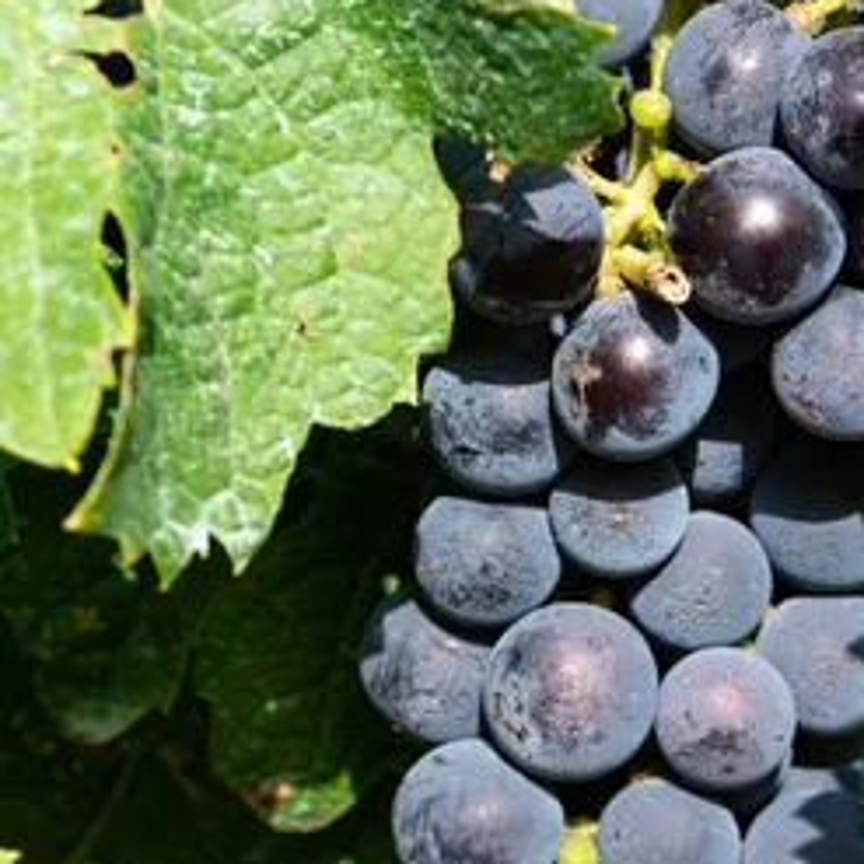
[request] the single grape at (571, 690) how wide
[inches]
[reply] About 0.6 in.
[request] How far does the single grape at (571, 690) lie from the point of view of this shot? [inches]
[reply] About 12.2 in.
